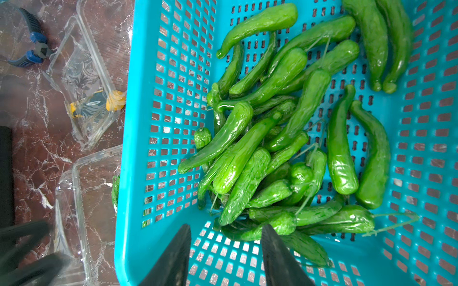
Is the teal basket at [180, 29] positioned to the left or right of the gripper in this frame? That's left.
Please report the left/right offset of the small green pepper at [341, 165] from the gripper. Around 121 millimeters right.
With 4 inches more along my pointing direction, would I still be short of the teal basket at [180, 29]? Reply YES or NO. YES
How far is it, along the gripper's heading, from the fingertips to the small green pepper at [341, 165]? Estimated 79 millimeters.
